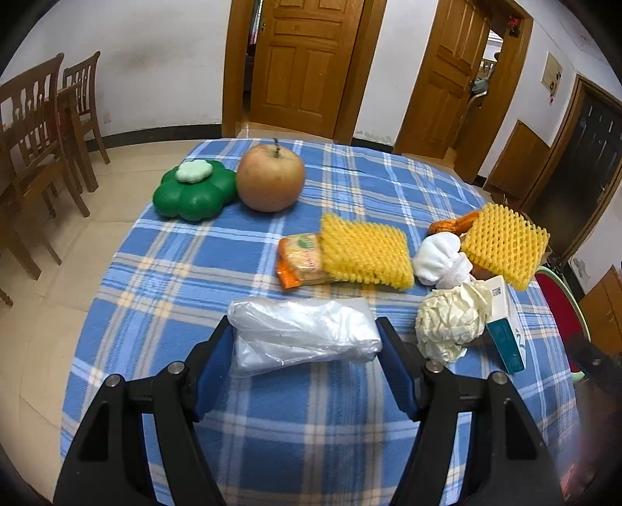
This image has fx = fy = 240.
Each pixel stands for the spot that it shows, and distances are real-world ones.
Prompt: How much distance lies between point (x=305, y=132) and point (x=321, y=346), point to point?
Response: 2.06m

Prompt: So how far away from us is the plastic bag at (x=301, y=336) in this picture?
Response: 0.10m

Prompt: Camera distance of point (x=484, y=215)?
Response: 0.19m

